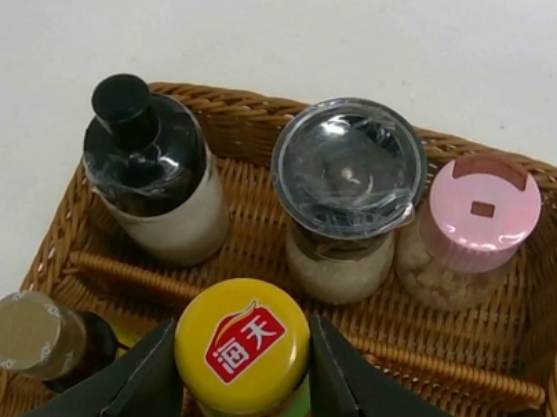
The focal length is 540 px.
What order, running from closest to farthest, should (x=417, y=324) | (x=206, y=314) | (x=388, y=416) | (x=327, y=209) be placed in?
(x=388, y=416)
(x=206, y=314)
(x=327, y=209)
(x=417, y=324)

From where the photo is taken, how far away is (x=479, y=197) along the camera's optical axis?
238 millimetres

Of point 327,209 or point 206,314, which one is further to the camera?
point 327,209

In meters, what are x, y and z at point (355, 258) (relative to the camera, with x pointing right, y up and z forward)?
(0.036, -0.024, 0.259)

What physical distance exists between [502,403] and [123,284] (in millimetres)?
218

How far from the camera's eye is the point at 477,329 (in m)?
0.32

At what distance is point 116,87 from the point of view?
0.756ft

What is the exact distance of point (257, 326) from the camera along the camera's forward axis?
0.12 m

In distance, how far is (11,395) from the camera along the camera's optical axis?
0.917ft

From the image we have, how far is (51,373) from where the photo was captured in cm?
18.8

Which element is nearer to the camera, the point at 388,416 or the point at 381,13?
the point at 388,416

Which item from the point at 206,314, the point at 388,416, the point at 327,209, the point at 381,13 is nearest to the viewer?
the point at 388,416

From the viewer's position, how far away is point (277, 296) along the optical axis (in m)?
0.13

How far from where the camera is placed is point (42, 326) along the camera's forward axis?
180 millimetres

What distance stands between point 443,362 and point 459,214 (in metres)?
0.08

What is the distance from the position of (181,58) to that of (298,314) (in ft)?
1.12

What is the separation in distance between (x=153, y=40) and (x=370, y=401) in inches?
15.93

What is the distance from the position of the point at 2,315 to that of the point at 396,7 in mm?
373

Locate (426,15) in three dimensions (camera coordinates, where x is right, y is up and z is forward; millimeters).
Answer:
(114, 148, 435)

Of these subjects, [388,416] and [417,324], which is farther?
[417,324]

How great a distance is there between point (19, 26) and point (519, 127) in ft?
1.30

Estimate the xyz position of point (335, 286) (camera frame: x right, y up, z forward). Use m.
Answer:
(0.031, -0.043, 0.296)

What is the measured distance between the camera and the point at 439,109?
1.305 ft
